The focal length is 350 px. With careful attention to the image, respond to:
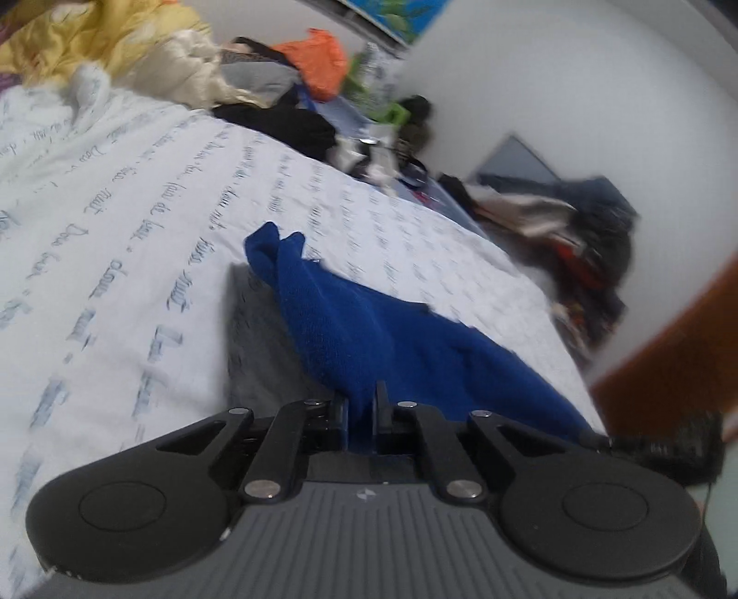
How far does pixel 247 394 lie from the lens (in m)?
0.25

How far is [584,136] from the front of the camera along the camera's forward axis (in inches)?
69.41

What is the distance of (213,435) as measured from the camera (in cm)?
8.1

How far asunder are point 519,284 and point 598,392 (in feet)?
5.32

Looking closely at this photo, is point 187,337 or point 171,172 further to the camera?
point 171,172

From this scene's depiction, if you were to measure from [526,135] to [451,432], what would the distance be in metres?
2.61

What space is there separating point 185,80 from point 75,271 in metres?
0.48

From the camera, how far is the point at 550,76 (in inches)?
71.94

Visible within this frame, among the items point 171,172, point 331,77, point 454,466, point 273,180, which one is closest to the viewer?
point 454,466

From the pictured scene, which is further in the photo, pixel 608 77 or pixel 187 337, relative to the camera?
pixel 608 77

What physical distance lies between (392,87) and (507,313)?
2.15 meters

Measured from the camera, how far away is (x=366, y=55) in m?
1.86

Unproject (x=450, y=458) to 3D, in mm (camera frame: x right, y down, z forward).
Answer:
(20, 34, 71)

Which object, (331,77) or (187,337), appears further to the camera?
(331,77)

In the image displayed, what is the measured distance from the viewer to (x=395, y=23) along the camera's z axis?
1.79 m

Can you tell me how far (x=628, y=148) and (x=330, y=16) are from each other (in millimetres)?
2120

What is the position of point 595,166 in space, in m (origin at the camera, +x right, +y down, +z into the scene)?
(1.539, -0.944, 1.751)

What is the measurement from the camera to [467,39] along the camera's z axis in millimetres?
2132

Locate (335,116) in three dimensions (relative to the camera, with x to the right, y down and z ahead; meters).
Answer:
(-0.099, -0.677, 1.071)

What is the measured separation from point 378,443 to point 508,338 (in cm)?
59.8

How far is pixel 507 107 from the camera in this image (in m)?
2.10

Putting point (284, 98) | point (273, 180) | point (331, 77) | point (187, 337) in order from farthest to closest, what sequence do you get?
point (331, 77)
point (284, 98)
point (273, 180)
point (187, 337)

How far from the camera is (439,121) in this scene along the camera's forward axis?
2510 mm
